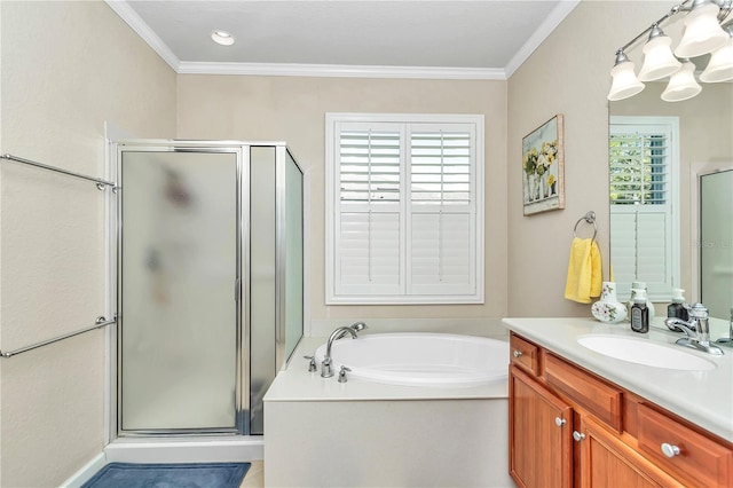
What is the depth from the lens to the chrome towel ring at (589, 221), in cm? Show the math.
Edge pixels: (592, 210), (592, 240)
Real size across the line of sight ≈ 14.8 cm
Size in pixels = 240 - 210 = 30 px
Focal length ≈ 330 px
Distance from the camera = focal length * real size / size in pixels = 330 * 14.8 / 30 = 162.8 cm
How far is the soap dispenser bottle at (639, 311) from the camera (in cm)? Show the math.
Edge pixels: (639, 289), (639, 333)
Real size across the line of sight ≈ 16.9 cm
Size in pixels = 333 - 289 = 44 px
Distance from the camera = focal length * real size / size in pixels = 330 * 16.9 / 44 = 126.7 cm
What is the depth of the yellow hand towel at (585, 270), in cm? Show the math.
Edge pixels: (590, 238), (581, 303)
Real size across the line of sight ≈ 31.2 cm
Size in pixels = sqrt((590 - 581)^2 + (303 - 238)^2) = 66 px
Distance from the camera = focal length * real size / size in pixels = 330 * 31.2 / 66 = 156.0 cm
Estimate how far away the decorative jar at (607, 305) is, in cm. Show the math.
Edge pixels: (609, 281), (609, 323)
Real size across the line of sight ≈ 17.9 cm
Size in pixels = 323 - 281 = 42 px
Distance from the camera = focal length * real size / size in pixels = 330 * 17.9 / 42 = 140.6 cm
